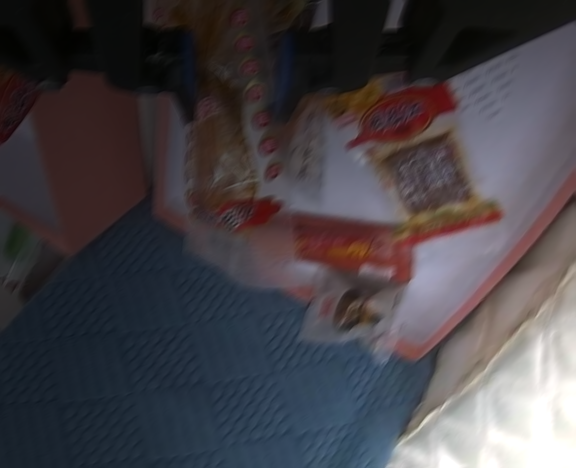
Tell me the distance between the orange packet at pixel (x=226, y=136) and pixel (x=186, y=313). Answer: approximately 29.8 cm
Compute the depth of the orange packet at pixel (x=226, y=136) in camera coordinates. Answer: approximately 14.2 cm
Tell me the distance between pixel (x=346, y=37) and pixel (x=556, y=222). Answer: approximately 27.9 cm
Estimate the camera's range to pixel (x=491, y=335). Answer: approximately 30.0 cm
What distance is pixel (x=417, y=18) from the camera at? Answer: approximately 8.1 cm
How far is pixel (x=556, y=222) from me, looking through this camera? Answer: approximately 28.2 cm
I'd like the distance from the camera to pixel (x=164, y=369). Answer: approximately 36.7 cm
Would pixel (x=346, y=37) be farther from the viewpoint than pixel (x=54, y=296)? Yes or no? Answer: no
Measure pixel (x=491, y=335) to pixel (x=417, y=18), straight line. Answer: approximately 28.0 cm
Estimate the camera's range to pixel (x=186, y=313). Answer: approximately 40.9 cm
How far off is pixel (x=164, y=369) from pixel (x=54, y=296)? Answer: approximately 12.8 cm
